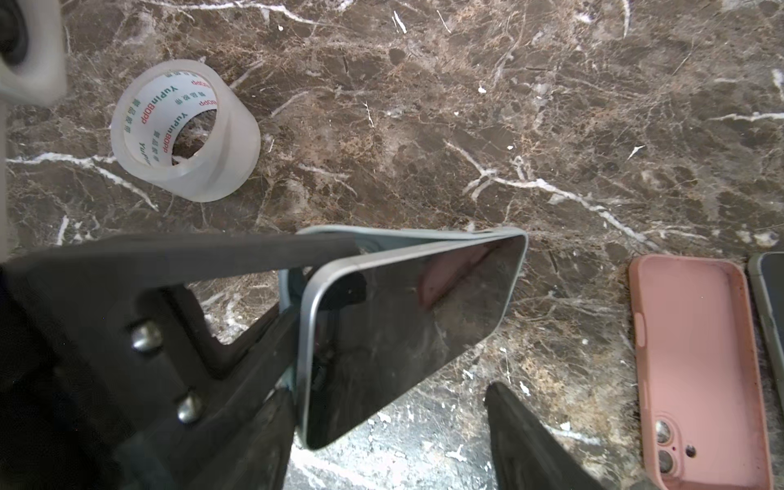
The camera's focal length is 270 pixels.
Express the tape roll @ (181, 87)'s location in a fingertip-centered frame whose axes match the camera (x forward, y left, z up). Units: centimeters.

(13.9, 18.0, 17.5)

